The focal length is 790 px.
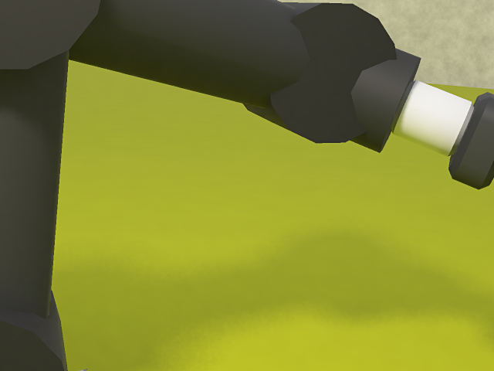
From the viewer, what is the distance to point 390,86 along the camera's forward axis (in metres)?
0.514

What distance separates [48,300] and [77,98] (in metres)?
2.135

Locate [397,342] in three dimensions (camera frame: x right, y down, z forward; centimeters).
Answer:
(13.8, 14.4, 72.7)

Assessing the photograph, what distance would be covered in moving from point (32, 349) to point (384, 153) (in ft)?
4.593

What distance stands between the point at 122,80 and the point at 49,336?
2797 millimetres

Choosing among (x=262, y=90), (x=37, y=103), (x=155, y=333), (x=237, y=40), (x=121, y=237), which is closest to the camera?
(x=37, y=103)

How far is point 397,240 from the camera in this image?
1.056m

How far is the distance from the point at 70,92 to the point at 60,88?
2329 millimetres

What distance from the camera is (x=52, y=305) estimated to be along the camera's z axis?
45.6 centimetres

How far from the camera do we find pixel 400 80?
0.515 m

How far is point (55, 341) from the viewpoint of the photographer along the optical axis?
1.331 ft

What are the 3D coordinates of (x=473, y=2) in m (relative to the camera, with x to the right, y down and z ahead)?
(0.964, -0.777, 3.379)

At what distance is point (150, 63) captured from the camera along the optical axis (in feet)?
1.430

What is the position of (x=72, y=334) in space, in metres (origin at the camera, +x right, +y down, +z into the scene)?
(-0.158, 0.134, 0.718)

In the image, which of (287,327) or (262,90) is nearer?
(262,90)

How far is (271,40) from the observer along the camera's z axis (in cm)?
48.0

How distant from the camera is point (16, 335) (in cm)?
38.0

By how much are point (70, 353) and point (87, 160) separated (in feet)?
2.863

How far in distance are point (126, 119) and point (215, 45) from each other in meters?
1.656

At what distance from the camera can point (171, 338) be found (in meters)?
0.718

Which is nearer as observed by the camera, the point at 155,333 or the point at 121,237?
the point at 155,333

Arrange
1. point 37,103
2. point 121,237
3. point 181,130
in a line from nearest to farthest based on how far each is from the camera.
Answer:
point 37,103 < point 121,237 < point 181,130

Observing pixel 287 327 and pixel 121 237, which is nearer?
pixel 287 327
